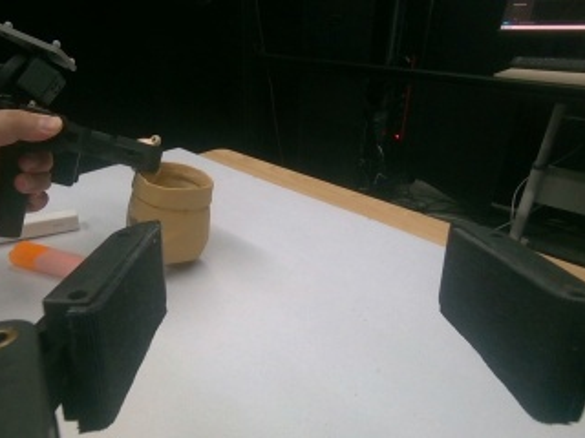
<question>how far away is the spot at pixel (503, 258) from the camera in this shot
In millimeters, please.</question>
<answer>Approximately 83 mm.</answer>
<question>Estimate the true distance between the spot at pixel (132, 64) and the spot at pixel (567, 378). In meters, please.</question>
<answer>Close to 1.361 m.</answer>
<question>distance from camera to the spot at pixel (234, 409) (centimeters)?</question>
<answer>The spot at pixel (234, 409) sits about 24.9 cm away.</answer>
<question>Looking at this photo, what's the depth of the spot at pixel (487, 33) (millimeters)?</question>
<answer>1880 mm.</answer>
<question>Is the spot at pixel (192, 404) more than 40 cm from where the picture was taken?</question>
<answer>No</answer>
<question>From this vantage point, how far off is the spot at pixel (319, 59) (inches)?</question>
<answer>Around 54.4 in.</answer>
